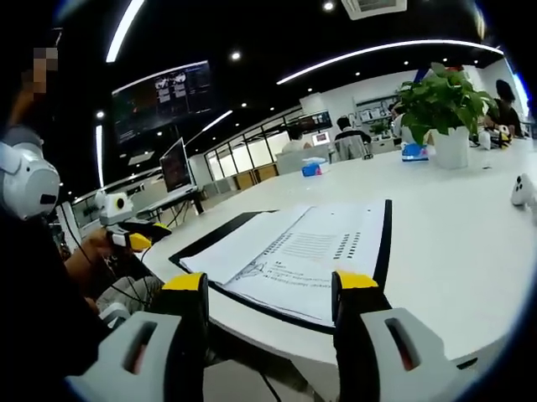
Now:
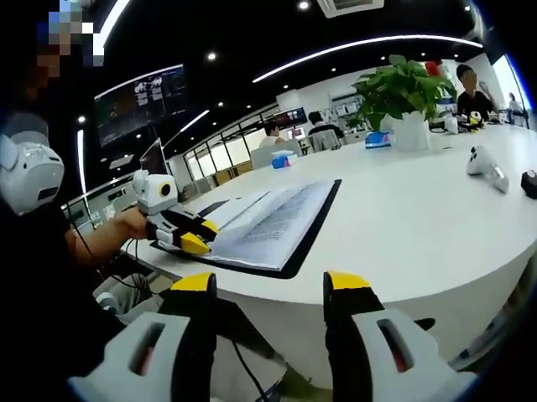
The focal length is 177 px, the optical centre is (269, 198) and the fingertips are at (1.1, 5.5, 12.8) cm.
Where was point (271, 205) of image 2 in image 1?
[314, 224]
